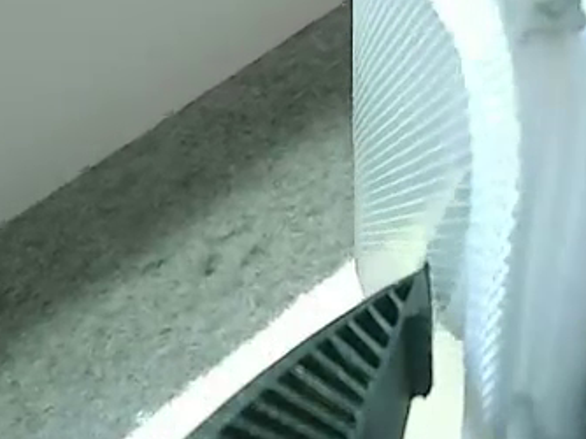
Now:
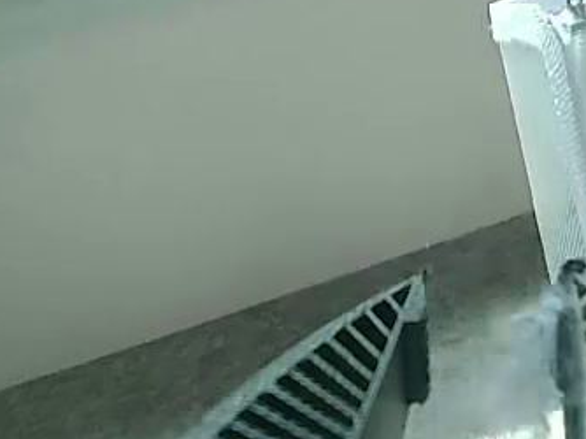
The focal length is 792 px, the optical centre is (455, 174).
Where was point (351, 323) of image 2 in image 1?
on the gripper
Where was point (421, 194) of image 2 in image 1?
[90, 86]
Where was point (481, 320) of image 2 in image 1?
[194, 219]
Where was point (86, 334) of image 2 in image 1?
out of view
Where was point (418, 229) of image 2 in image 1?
[101, 127]
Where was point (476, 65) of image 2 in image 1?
out of view
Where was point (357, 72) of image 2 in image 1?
out of view
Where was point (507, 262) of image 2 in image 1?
[215, 142]
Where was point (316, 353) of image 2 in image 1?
on the gripper
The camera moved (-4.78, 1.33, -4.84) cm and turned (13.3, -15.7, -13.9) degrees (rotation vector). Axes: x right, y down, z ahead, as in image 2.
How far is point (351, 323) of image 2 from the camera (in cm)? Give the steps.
In image 1: it moves with the camera, so can't triangulate
Estimated depth ≈ 12.8 cm
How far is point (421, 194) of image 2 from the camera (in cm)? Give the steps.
In image 1: (90, 86)
Lens distortion: small
Without the rotation = (90, 86) rotated by (-13.3, 15.7, 13.9) degrees = (337, 217)
Shift in x = 337 - 421 = -84 px
Pixels from centre = 337 - 455 = -118 px
Depth = (focal length * move right - pixels from centre * move ahead) / shift = (792 * (-4.78) - (-118) * (-4.84)) / (-84) = (-3785.76 - 571.12) / (-84) = -4356.88 / (-84) = 51.9 cm
